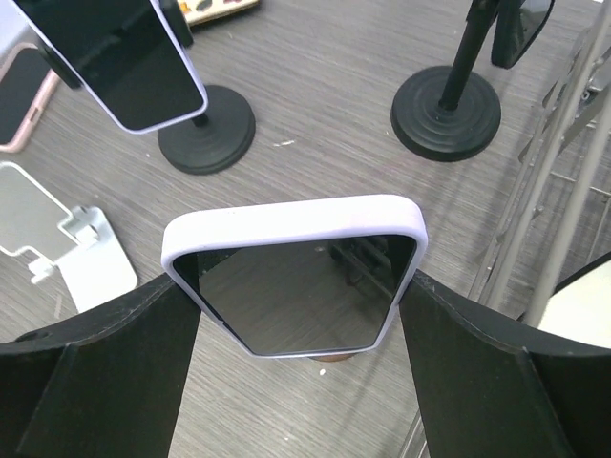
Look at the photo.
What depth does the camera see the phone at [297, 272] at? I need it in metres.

Depth: 0.113 metres.

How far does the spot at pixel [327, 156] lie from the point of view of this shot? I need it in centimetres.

I'd estimate 40.2 centimetres.

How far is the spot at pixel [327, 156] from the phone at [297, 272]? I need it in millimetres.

Roughly 304 millimetres in a straight line.

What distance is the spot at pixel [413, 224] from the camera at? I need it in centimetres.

9.6 centimetres from the camera.

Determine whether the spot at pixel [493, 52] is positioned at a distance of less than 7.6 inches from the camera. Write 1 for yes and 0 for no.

0

